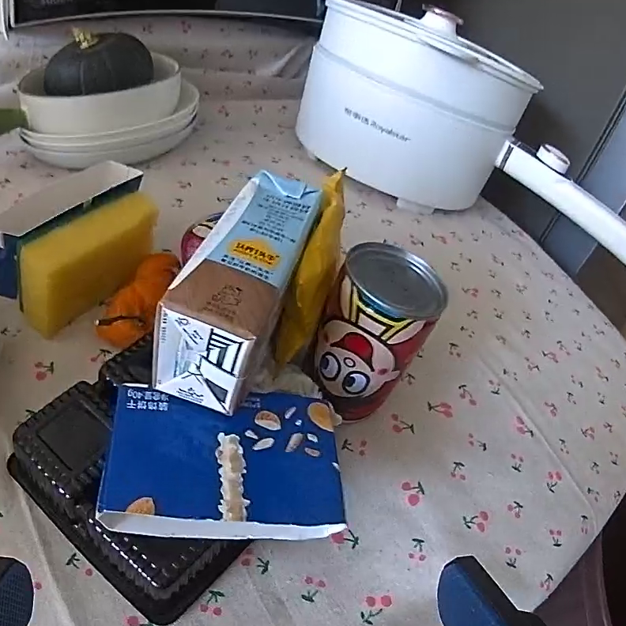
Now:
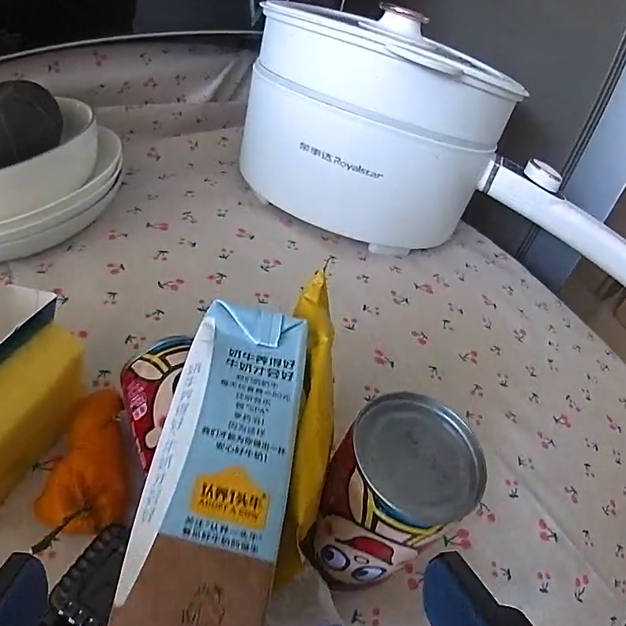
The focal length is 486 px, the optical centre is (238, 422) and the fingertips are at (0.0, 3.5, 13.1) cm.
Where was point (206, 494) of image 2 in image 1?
[239, 247]
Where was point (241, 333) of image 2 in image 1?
[276, 189]
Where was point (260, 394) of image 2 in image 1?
[283, 214]
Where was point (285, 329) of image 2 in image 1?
[307, 191]
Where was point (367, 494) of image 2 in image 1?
[353, 291]
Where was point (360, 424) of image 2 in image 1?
[353, 255]
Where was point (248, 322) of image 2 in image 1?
[282, 184]
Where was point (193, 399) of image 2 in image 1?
[237, 209]
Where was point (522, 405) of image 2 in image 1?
[514, 335]
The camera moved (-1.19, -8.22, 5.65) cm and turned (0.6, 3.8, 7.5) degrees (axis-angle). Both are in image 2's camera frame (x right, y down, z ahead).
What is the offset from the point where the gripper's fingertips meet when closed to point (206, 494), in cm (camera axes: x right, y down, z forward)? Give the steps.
Same point in image 1: (239, 247)
Lens distortion: small
Without the rotation = (239, 247) rotated by (-0.6, -3.8, -7.5) degrees = (184, 256)
Shift in y = 256 − 494 = -238 px
Pixels from centre = 256 − 422 = -166 px
Depth = (focal length × move down − pixels from centre × move ahead) / shift = (486 × (-8.22) − (-166) × 5.65) / (-238) = (-3994.92 − (-937.9)) / (-238) = -3057.02 / (-238) = 12.8 cm
Right of the camera = (x − centre x) × depth / focal length = (206 − 238) × 12.8 / 486 = -0.8 cm
Down from the camera = (y − centre y) × depth / focal length = (494 − 422) × 12.8 / 486 = 1.9 cm
Offset = (right, down, depth) − fingertips = (-0.8, 1.9, 12.8) − (0.0, 3.5, 13.1) = (-0.8, -1.6, -0.3) cm
Between the fingers? maybe
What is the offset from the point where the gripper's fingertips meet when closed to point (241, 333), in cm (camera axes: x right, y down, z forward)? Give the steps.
Same point in image 1: (276, 189)
Lens distortion: too large to triangulate
Depth ≈ 16.1 cm
Right of the camera = (x − centre x) × depth / focal length = (241 − 238) × 16.1 / 486 = 0.1 cm
Down from the camera = (y − centre y) × depth / focal length = (333 − 422) × 16.1 / 486 = -2.9 cm
Offset = (right, down, depth) − fingertips = (0.1, -2.9, 16.1) − (0.0, 3.5, 13.1) = (0.1, -6.4, 3.0) cm
Between the fingers? no
